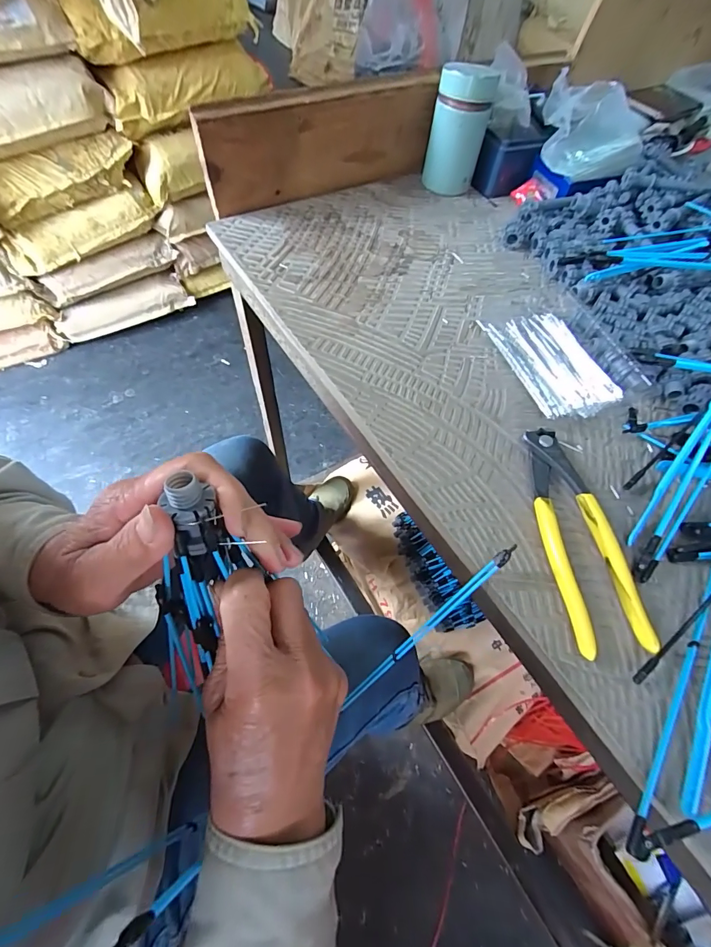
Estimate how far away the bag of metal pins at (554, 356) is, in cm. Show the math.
Opposite edges: (509, 303), (592, 416)
Actual size across the line of sight ~ 13.2 cm
Size in the image = sqrt((592 - 509)**2 + (416 - 303)**2) = 140 px
Focal length ~ 410 px
Distance = focal length * actual size / size in the image = 410 * 13.2 / 140 = 38.7 cm
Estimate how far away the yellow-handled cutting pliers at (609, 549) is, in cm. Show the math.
Opposite edges: (553, 431), (642, 648)
Actual size across the line of sight ~ 16.6 cm
Size in the image = sqrt((642 - 553)**2 + (648 - 431)**2) = 235 px
Distance = focal length * actual size / size in the image = 410 * 16.6 / 235 = 29.0 cm
